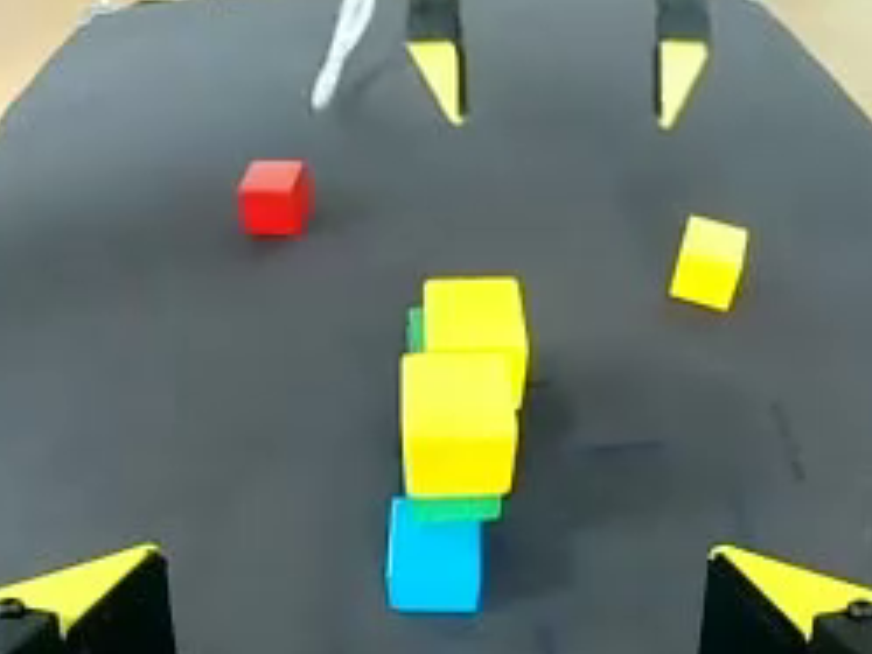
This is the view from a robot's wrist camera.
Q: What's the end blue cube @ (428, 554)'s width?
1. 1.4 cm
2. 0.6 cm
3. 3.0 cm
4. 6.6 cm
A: 3
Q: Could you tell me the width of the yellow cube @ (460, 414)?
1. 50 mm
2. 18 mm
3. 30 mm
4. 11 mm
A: 3
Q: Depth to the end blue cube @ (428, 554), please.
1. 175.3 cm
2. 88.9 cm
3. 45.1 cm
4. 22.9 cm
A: 4
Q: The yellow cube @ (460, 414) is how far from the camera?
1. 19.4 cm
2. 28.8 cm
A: 1
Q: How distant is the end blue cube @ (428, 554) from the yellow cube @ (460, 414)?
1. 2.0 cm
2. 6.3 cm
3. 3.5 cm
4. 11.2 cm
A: 2
